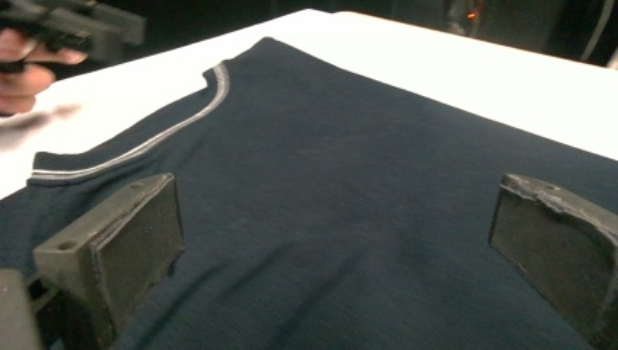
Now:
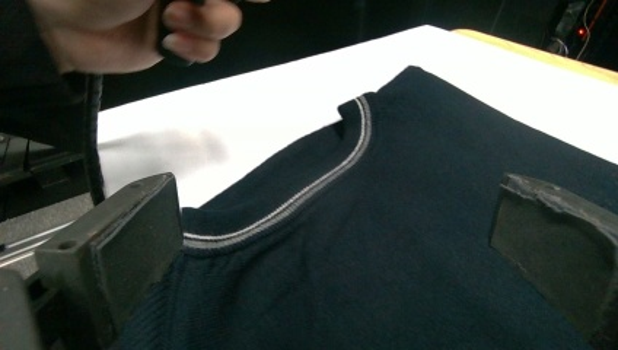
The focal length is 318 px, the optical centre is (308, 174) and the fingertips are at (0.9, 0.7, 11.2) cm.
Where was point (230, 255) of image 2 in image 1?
[81, 183]
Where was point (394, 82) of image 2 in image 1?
[250, 51]
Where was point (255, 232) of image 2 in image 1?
[107, 166]
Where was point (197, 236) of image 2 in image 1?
[49, 172]
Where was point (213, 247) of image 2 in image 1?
[65, 178]
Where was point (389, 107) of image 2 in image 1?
[246, 71]
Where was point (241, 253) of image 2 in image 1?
[91, 181]
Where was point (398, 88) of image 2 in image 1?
[254, 56]
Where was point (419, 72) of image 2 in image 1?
[274, 42]
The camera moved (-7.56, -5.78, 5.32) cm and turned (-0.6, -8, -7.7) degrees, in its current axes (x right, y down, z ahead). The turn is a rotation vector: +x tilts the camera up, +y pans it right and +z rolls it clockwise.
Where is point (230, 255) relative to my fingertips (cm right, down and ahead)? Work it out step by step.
In image 1: (81, 183)
Lens distortion: small
Corrected for the turn = (81, 183) rotated by (0.6, 8, 7.7) degrees = (143, 154)
Shift in y = 154 - 255 = -101 px
Pixels from centre = 154 - 174 = -20 px
Depth = (focal length * move down - pixels from centre * move ahead) / shift = (318 * (-5.78) - (-20) * 5.32) / (-101) = (-1838.04 - (-106.4)) / (-101) = -1731.64 / (-101) = 17.1 cm
Right of the camera = (x - centre x) * depth / focal length = (230 - 308) * 17.1 / 318 = -4.2 cm
Down from the camera = (y - centre y) * depth / focal length = (255 - 174) * 17.1 / 318 = 4.4 cm
Offset = (right, down, depth) - fingertips = (-4.2, 4.4, 17.1) - (0.9, 0.7, 11.2) = (-5.1, 3.7, 5.9) cm
Between the fingers? no
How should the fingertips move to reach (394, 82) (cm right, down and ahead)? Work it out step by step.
In image 1: (250, 51)
Lens distortion: small
Corrected for the turn = (250, 51) rotated by (0.6, 8, 7.7) degrees = (312, 45)
Shift in x = 312 - 394 = -82 px
Pixels from centre = 312 - 308 = 4 px
Depth = (focal length * move right - pixels from centre * move ahead) / shift = (318 * (-7.56) - 4 * 5.32) / (-82) = (-2404.08 - 21.28) / (-82) = -2425.36 / (-82) = 29.6 cm
Right of the camera = (x - centre x) * depth / focal length = (394 - 308) * 29.6 / 318 = 8.0 cm
Down from the camera = (y - centre y) * depth / focal length = (82 - 174) * 29.6 / 318 = -8.6 cm
Offset = (right, down, depth) - fingertips = (8.0, -8.6, 29.6) - (0.9, 0.7, 11.2) = (7.1, -9.3, 18.4) cm
Between the fingers? no
